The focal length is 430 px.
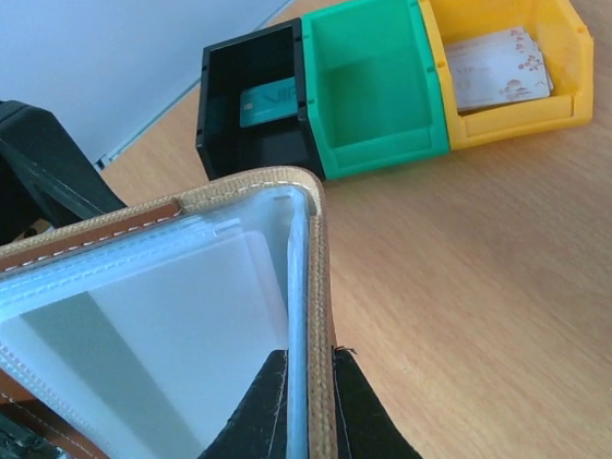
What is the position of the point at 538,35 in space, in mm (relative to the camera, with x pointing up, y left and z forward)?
(193, -231, 418)

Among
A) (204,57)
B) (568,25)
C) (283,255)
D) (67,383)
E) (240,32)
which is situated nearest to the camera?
(283,255)

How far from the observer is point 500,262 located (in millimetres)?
369

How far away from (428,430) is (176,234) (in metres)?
0.312

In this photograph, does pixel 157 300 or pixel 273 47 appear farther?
pixel 273 47

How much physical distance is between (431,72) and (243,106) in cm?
23.4

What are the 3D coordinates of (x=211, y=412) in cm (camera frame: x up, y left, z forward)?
(-6.1, 3.2, 14.3)

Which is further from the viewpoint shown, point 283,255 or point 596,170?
point 596,170

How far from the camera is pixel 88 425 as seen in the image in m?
0.140

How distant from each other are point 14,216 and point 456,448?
1.076 ft

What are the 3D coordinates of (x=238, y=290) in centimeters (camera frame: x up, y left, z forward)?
(-1.6, 1.8, 11.2)

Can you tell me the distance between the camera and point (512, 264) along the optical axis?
14.39 inches

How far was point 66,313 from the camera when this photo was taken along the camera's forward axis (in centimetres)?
11.0

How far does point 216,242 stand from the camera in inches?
4.01

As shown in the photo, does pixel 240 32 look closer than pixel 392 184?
No

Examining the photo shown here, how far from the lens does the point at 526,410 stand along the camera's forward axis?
32.2 centimetres

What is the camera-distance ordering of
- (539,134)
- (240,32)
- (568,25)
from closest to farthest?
(568,25)
(539,134)
(240,32)

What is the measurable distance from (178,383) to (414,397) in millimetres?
268

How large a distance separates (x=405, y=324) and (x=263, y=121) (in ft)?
0.917

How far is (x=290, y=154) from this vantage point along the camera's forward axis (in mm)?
487

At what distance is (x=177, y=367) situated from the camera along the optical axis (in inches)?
5.02

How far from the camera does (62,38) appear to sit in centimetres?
52.7
